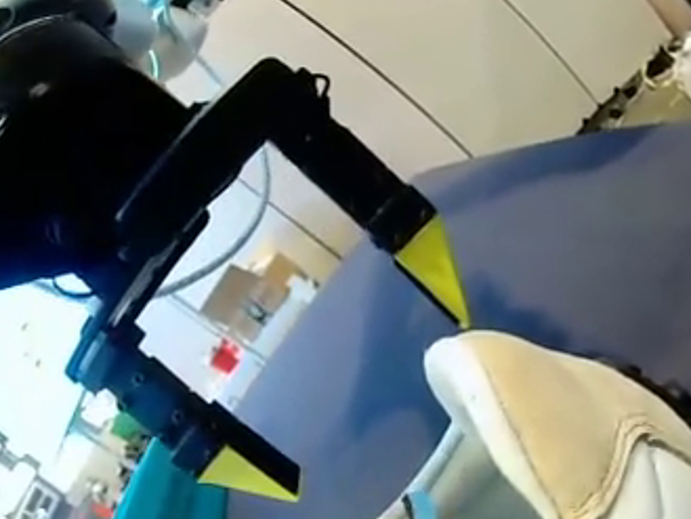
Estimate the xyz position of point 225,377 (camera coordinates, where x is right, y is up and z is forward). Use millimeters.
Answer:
(-525, -478, 1816)

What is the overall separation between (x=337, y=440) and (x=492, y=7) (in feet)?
7.673

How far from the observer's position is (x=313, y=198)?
7.234 feet

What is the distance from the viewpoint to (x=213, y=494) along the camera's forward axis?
568mm

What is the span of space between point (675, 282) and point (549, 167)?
0.261 meters

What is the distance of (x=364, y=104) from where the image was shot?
2070mm

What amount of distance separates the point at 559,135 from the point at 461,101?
0.596 metres

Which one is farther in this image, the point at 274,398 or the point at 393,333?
the point at 274,398

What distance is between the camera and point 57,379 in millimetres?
1340

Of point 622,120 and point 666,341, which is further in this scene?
point 622,120

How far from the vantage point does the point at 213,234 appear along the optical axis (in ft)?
7.231

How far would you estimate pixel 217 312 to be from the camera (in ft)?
5.615

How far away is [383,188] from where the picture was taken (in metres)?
0.140

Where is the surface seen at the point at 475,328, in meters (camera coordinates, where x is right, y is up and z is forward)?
(0.099, -0.052, 0.325)

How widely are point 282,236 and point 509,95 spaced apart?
136.5 cm

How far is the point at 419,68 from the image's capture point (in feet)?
6.719

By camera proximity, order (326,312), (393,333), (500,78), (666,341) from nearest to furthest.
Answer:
(666,341), (393,333), (326,312), (500,78)

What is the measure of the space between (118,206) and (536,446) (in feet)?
0.438

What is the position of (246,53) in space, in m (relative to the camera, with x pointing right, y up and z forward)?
(-0.506, 1.012, 1.968)

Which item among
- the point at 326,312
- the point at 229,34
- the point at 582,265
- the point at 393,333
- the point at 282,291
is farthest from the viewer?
the point at 229,34

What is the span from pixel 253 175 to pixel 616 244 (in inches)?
80.44

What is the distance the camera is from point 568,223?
1.039ft

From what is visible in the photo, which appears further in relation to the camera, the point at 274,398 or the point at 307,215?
the point at 307,215
